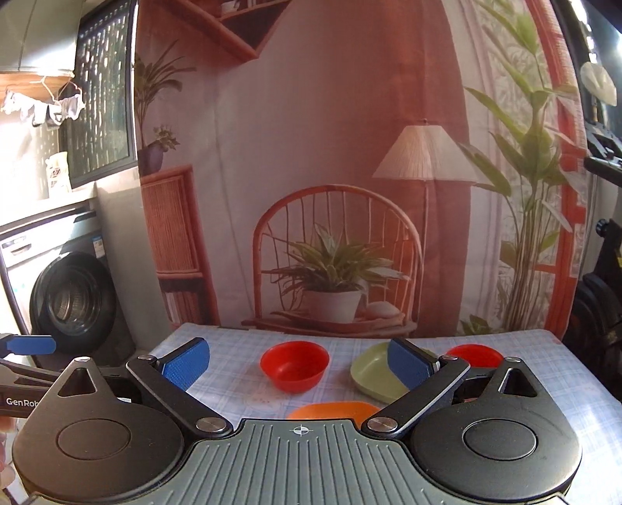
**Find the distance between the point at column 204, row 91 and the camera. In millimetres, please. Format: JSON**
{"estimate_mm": 608}

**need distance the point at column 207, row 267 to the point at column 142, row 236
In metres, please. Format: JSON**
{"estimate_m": 0.701}

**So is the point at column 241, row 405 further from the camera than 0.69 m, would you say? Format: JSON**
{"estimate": false}

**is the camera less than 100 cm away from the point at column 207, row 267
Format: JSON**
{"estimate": true}

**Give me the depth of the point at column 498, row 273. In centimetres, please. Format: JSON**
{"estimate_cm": 60.8}

